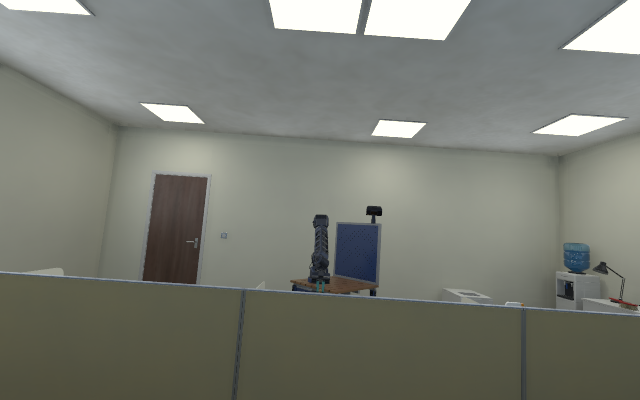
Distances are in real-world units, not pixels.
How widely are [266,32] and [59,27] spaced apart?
1587 millimetres

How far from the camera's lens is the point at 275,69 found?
259.7cm

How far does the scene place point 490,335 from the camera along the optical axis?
4.662ft

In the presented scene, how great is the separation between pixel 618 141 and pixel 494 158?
4.420 ft

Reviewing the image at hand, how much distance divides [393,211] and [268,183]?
1.94m

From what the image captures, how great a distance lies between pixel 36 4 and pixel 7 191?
2.02 metres

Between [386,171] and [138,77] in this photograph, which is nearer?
[138,77]

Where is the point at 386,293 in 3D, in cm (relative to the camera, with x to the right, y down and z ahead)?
(97.4, 137.0, 430.2)

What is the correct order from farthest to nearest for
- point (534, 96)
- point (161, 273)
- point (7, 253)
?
point (161, 273) → point (7, 253) → point (534, 96)

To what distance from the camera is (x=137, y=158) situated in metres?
4.46

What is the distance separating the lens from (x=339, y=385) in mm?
1390

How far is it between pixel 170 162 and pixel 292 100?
2399 mm

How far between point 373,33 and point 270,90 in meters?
1.31

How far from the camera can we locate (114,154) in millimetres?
4465

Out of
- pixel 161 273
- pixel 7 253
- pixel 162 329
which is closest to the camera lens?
pixel 162 329

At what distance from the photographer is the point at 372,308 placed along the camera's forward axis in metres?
1.43

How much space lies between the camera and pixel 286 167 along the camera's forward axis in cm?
447.7

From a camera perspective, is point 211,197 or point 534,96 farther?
point 211,197

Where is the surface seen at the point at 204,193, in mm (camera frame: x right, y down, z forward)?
(-1742, -98, 4428)

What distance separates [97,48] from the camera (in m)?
2.46

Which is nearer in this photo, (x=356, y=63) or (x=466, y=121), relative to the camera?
(x=356, y=63)

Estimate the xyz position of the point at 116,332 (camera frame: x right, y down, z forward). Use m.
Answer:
(-0.972, 0.633, 1.402)

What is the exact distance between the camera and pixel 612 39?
6.313ft
